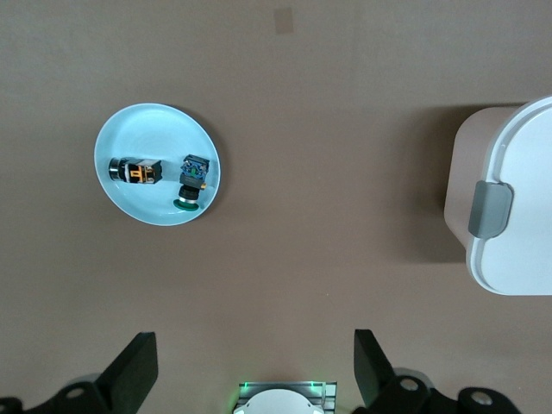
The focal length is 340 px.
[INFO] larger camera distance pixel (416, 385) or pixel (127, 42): Pixel (127, 42).
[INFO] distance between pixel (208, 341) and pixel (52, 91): 49 centimeters.
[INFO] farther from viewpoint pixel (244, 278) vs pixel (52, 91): Pixel (244, 278).
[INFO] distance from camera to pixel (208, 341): 64 centimeters.
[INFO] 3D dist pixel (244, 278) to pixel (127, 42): 40 centimeters.
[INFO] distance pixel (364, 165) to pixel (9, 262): 62 centimeters.
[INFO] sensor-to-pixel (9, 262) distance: 58 centimeters.
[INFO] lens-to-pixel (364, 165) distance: 50 centimeters.
